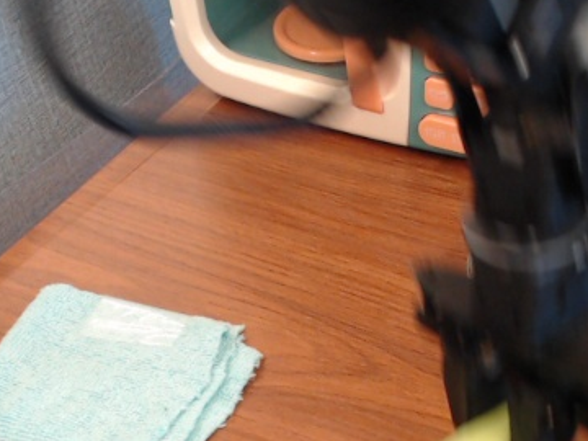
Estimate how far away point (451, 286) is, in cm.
36.6
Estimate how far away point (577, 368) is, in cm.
33.2
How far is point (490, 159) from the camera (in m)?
0.295
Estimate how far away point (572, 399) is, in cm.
34.5
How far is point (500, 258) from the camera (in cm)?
30.5
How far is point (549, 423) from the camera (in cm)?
34.3
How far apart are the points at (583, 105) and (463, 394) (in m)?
0.139
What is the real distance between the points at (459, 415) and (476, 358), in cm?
3.3
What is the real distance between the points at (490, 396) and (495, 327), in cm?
5.0
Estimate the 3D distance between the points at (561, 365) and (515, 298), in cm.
2.9
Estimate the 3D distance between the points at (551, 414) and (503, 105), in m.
0.104
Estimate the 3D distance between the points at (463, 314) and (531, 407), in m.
0.041
